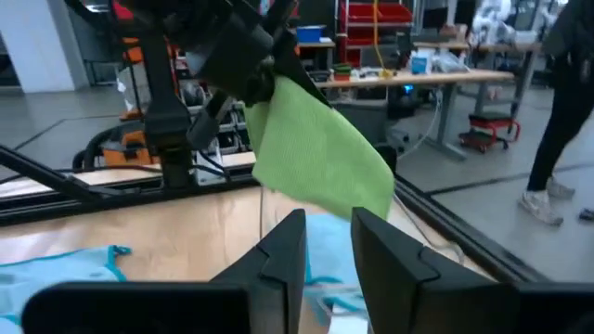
depth of point 103,223 - 47.7 cm.
point 26,65 vs point 327,253 farther - Point 26,65.
range point 289,190 to point 554,186 - 270.5 cm.
point-to-point distance point 223,41–point 176,269 - 29.8 cm.
